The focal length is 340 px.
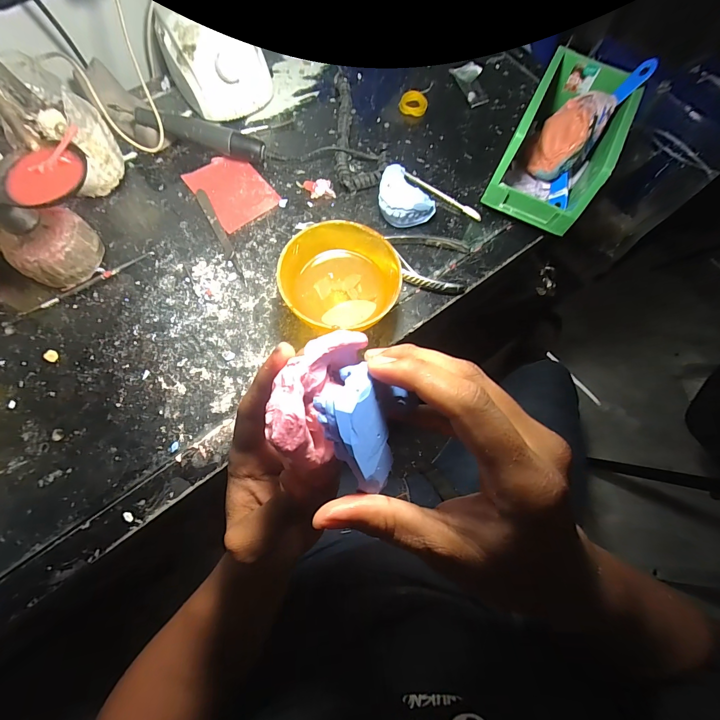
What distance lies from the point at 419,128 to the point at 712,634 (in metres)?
0.57

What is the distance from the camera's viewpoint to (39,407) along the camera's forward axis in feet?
1.06

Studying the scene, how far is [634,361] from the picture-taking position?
109.4 cm

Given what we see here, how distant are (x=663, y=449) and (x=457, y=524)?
1.31 m

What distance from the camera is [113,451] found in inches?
12.41

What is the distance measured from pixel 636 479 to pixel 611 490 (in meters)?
0.10

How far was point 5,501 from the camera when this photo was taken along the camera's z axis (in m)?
0.30

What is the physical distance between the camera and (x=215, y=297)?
0.36 meters

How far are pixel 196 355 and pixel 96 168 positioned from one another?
0.23 meters

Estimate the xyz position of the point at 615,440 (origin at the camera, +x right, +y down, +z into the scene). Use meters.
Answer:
(0.813, 0.255, 1.077)

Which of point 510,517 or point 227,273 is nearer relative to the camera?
point 510,517

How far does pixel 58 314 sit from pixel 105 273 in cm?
6.1

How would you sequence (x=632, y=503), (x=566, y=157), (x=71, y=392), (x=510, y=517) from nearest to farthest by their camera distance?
(x=510, y=517)
(x=71, y=392)
(x=566, y=157)
(x=632, y=503)

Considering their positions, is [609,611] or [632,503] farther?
[632,503]

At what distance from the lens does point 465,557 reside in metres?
0.16

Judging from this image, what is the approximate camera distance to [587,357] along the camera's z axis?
1168 mm

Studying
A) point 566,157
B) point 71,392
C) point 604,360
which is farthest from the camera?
point 604,360

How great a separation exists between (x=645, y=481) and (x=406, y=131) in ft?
3.79

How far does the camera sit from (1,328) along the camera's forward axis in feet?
1.14

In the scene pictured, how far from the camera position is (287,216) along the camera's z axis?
0.40 meters

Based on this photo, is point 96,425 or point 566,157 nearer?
point 96,425

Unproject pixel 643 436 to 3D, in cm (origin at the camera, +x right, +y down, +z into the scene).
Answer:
(93.5, 25.3, 111.6)

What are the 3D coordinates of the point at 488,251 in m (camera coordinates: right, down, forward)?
(0.149, -0.126, 0.394)
